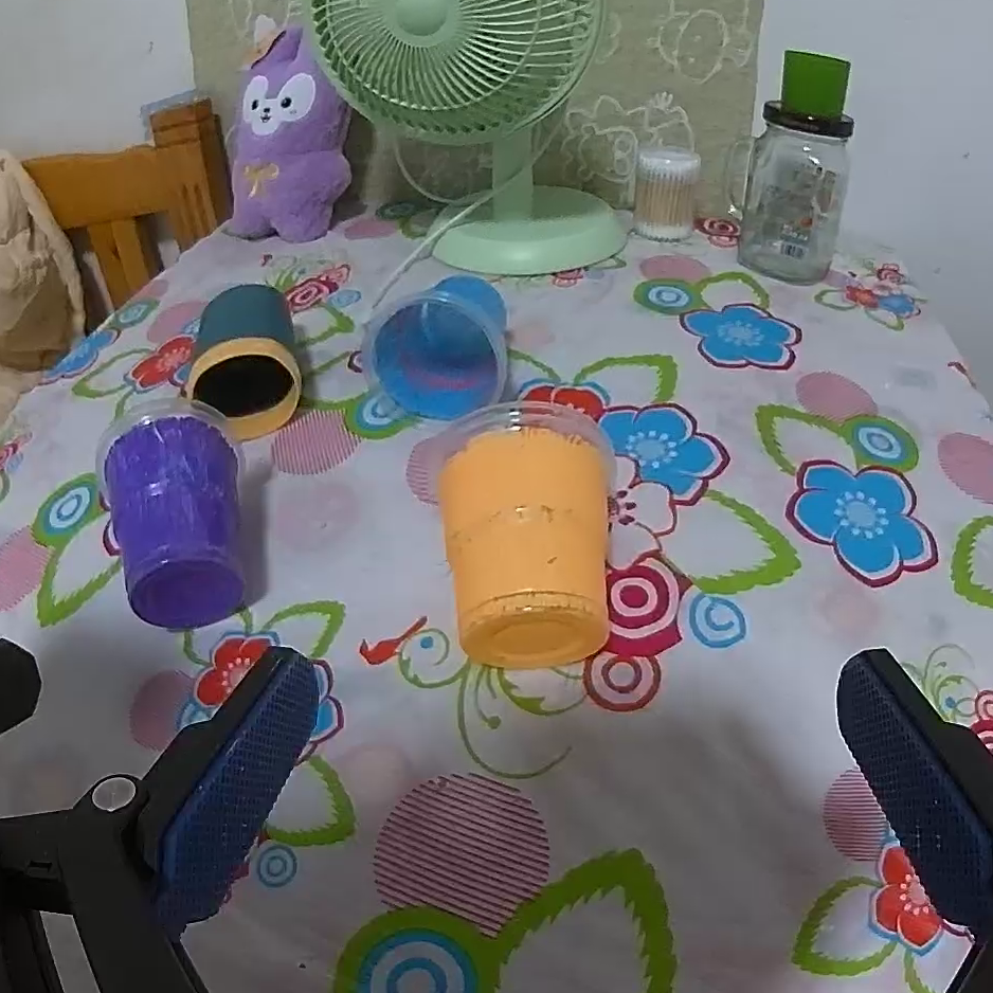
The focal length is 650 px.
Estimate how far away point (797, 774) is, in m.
0.207
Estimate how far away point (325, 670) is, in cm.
23.6
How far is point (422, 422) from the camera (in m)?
0.350
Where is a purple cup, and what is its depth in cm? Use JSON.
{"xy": [166, 461], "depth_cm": 23.3}
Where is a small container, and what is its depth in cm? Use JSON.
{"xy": [525, 470], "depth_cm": 22.9}
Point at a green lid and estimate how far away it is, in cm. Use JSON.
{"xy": [813, 78], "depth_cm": 39.5}
